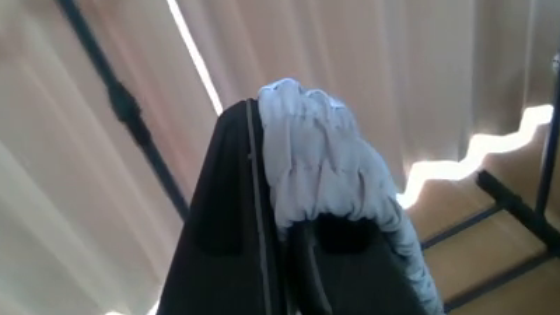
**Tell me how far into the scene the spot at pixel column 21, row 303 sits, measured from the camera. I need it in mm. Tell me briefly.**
Roughly 1025 millimetres from the viewpoint.

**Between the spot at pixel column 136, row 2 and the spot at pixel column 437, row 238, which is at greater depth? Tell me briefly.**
The spot at pixel column 437, row 238 is deeper.

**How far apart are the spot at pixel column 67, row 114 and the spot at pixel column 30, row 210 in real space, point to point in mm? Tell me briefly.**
roughly 243 millimetres

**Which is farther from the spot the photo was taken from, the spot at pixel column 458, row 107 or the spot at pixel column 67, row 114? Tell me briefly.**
The spot at pixel column 458, row 107, by depth.

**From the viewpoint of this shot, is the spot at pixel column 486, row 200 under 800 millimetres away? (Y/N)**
N

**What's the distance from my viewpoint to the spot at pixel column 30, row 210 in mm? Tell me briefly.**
I'd say 885 millimetres.

